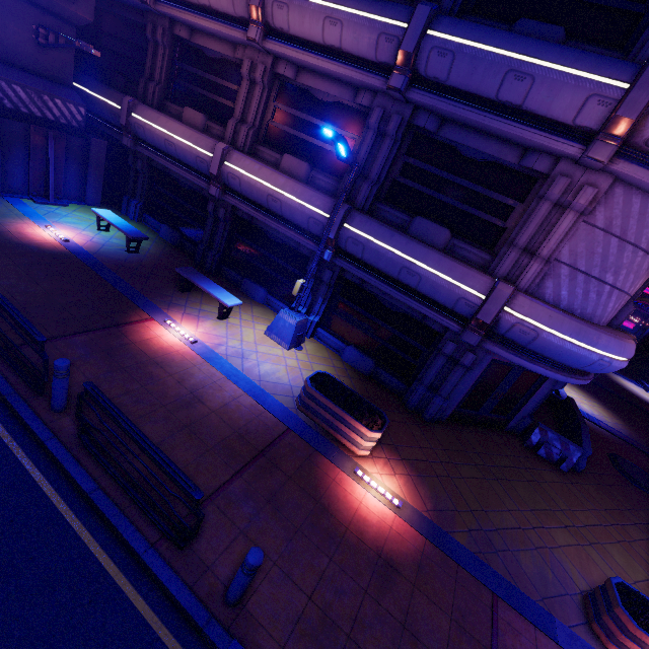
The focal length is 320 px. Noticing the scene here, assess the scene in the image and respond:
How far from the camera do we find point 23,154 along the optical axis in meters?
11.7

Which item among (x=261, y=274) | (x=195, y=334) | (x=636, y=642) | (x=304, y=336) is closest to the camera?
(x=636, y=642)

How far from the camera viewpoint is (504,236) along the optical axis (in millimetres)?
8641

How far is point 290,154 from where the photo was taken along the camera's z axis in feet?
36.2

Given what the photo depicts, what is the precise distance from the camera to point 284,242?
11.8 metres

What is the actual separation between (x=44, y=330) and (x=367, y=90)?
33.8 ft

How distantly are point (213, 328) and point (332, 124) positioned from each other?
7.40 meters

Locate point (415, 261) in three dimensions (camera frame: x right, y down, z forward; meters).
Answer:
(2.45, -1.71, 8.74)

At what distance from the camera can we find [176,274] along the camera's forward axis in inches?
472

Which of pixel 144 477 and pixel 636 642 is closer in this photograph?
pixel 144 477

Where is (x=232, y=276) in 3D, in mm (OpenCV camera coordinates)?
(-3723, -1954, 13164)

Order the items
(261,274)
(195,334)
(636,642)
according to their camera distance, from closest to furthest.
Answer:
(636,642)
(195,334)
(261,274)

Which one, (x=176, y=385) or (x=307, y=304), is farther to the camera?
(x=307, y=304)

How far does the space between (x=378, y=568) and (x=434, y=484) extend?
292 centimetres

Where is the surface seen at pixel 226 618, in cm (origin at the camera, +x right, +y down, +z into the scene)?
(-129, 386, 426)

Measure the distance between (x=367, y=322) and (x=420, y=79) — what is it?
6.84m

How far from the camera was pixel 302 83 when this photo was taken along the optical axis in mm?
10305

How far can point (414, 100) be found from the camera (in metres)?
8.39

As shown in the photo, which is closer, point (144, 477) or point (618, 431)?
point (144, 477)

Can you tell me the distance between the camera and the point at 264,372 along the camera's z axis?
29.6 feet

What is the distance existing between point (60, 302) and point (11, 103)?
866cm

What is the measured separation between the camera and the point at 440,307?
9078 mm

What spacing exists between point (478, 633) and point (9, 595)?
6701mm
